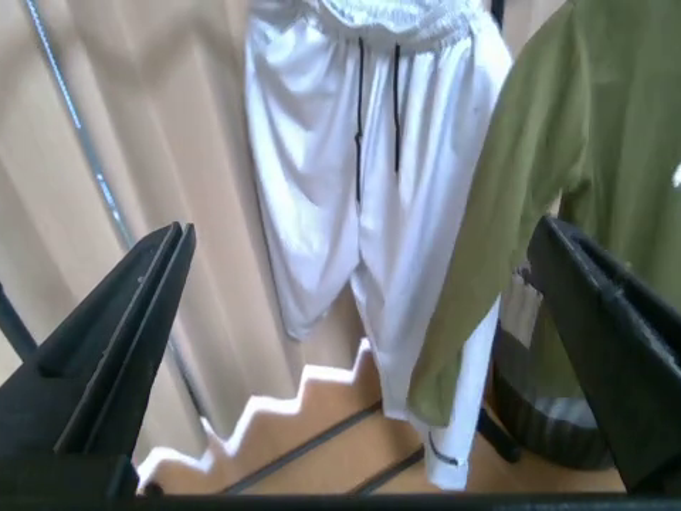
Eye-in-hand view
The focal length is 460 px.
The z-distance from the camera to the surface at (219,203) is 85 centimeters.
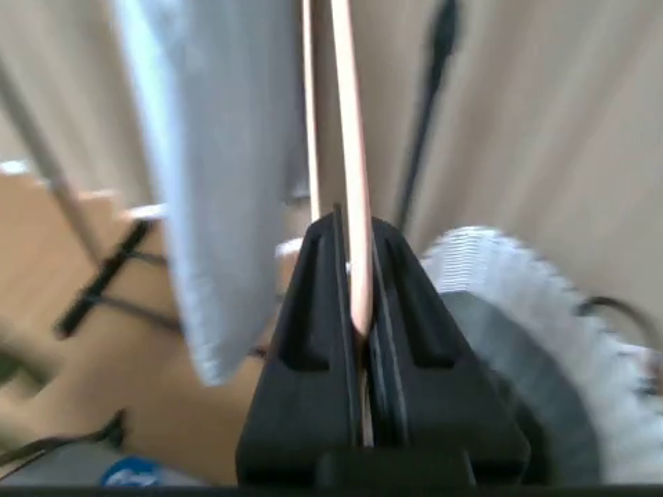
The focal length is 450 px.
The z-distance from the camera to the surface at (379,98) is 84 centimeters.
